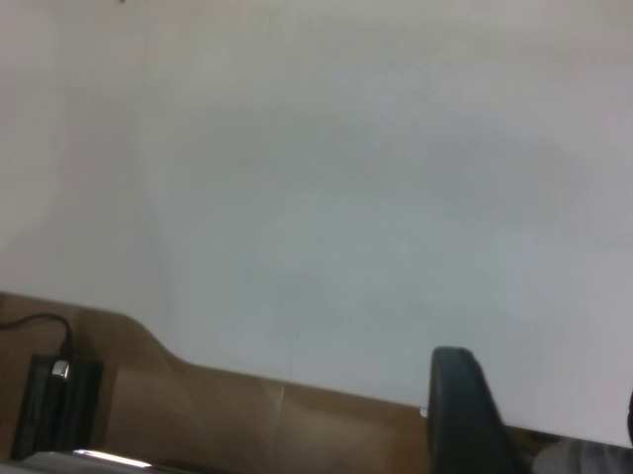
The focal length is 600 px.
Give the depth of the black box seen at (54, 405) relative to the camera.
A) 240 millimetres B) 1516 millimetres C) 820 millimetres D) 444 millimetres
B
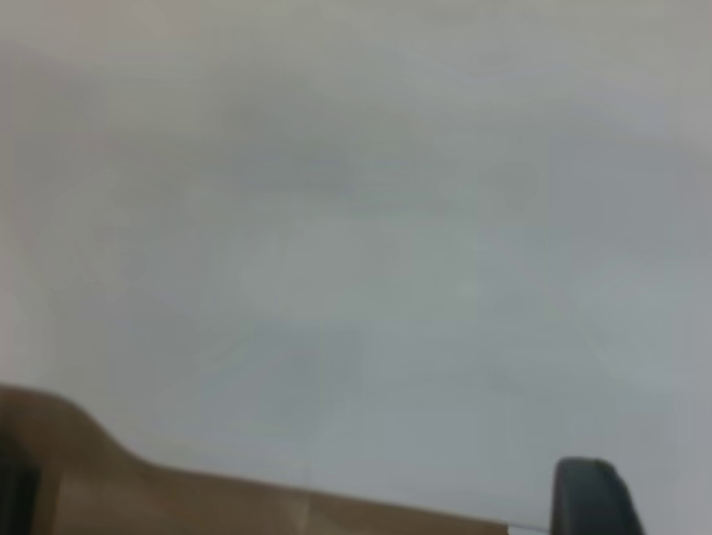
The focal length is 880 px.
Give the depth of the spot at pixel (80, 118) relative to the camera.
A) 452 millimetres B) 255 millimetres
A
